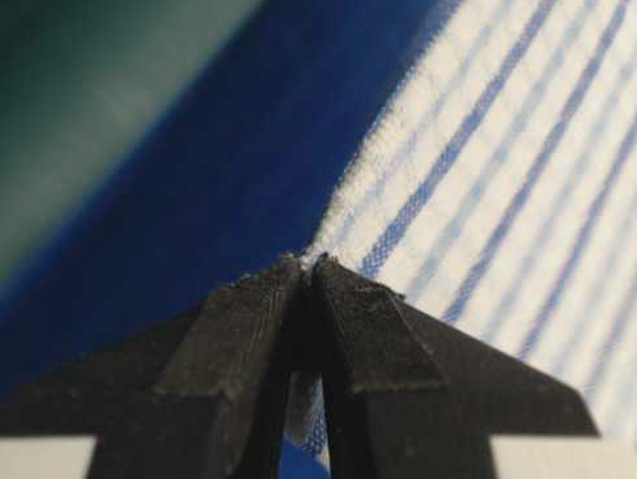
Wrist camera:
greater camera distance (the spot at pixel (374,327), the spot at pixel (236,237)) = the spot at pixel (236,237)
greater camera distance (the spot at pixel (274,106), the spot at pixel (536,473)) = the spot at pixel (274,106)
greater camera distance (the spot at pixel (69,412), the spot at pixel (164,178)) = the spot at pixel (164,178)
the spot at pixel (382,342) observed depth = 0.110 m
